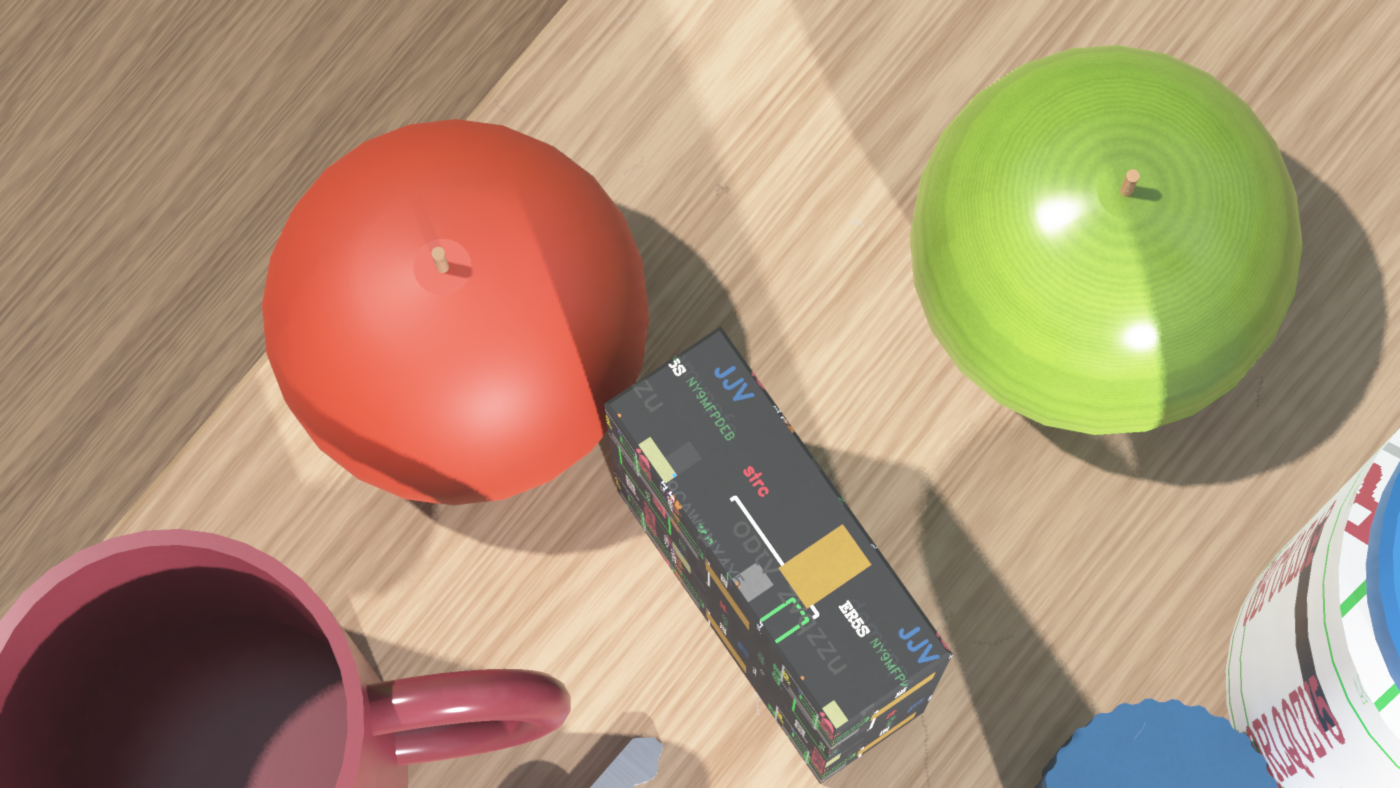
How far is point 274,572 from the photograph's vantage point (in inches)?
23.84

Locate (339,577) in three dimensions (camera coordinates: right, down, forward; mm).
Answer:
(-76, 39, 696)

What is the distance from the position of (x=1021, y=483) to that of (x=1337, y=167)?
9.9cm

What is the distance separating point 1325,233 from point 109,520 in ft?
2.36

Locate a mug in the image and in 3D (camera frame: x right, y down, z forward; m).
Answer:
(226, 680), at (-0.099, 0.060, 0.687)

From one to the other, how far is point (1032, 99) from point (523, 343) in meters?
0.11

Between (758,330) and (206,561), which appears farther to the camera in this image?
(758,330)

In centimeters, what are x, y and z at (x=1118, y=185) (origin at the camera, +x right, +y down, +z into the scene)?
(8.1, -4.1, 63.8)

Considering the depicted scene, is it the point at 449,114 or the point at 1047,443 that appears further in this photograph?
the point at 449,114

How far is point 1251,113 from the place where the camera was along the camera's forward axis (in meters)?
0.66

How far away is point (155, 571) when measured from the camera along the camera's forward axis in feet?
2.07

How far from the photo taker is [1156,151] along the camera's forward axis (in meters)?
0.64

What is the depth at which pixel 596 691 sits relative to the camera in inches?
27.17

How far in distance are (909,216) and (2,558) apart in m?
0.69

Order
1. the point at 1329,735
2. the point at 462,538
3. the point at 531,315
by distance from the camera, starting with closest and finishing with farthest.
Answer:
the point at 1329,735 → the point at 531,315 → the point at 462,538

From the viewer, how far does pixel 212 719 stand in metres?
0.69

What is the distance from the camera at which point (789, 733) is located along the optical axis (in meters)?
0.68

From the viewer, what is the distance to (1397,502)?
0.54 meters
